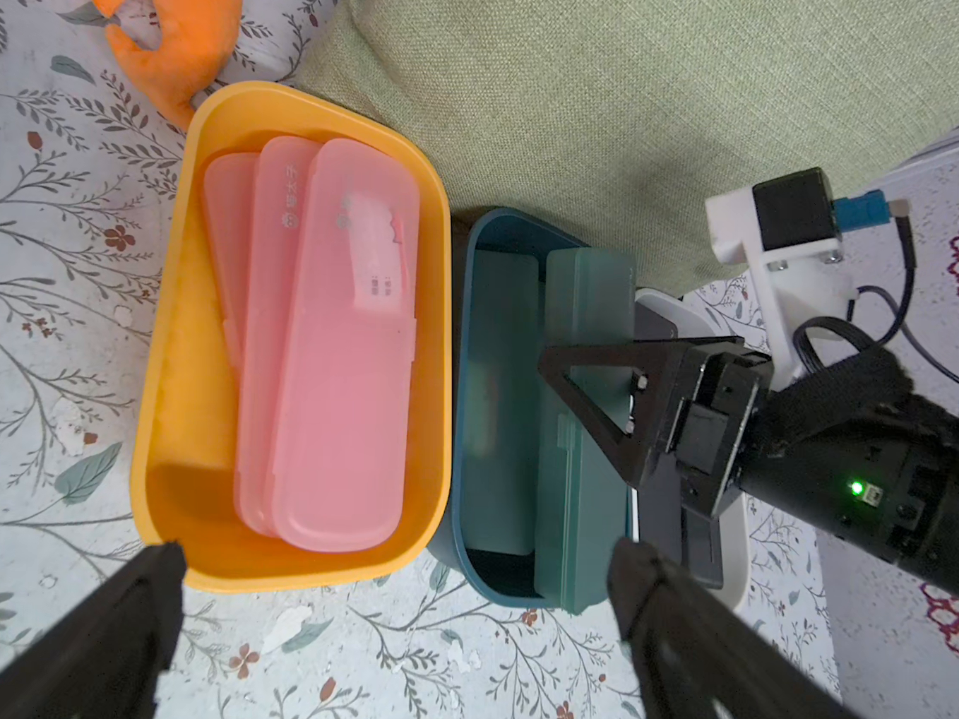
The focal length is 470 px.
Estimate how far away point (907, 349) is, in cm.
63.3
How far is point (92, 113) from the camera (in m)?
0.273
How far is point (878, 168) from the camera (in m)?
0.310
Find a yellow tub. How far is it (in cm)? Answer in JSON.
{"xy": [187, 415], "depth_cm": 26.2}
